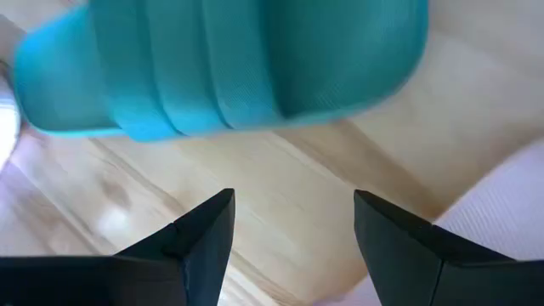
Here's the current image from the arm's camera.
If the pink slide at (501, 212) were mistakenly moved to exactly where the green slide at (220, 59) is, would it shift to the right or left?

Left.

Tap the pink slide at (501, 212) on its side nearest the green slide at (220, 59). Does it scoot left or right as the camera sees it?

Right.

